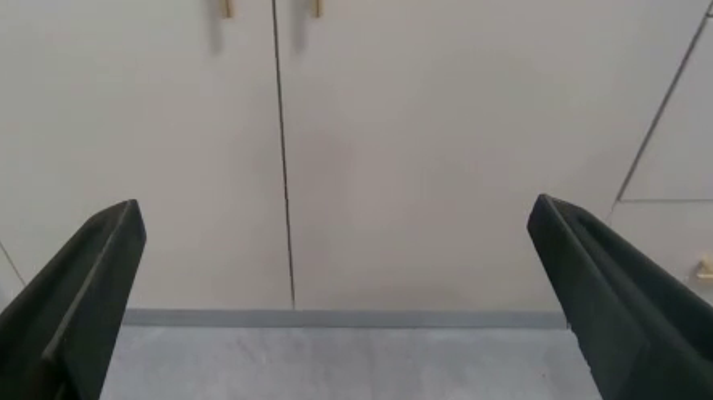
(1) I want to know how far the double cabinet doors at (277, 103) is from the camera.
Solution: Roughly 56.5 cm from the viewpoint.
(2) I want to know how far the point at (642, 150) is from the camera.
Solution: Roughly 64.0 cm from the viewpoint.
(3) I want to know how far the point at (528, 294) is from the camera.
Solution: Roughly 78.6 cm from the viewpoint.
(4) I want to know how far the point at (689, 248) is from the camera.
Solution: Roughly 75.3 cm from the viewpoint.
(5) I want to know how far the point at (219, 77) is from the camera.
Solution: Roughly 54.1 cm from the viewpoint.
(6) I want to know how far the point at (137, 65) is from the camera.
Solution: Roughly 52.5 cm from the viewpoint.
